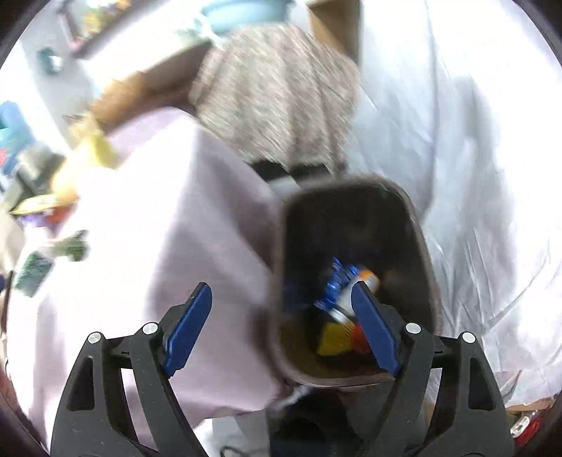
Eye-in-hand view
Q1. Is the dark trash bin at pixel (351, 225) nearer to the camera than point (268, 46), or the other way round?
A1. the dark trash bin at pixel (351, 225)

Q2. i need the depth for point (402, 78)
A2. 27.9 cm

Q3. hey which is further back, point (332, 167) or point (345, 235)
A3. point (332, 167)

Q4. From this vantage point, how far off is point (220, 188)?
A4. 27.5 cm

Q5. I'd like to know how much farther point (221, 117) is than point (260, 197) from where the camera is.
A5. 27.8 cm

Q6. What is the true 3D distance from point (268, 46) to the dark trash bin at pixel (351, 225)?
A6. 57.7 cm

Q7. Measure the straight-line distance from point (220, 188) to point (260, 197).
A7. 10.9 cm

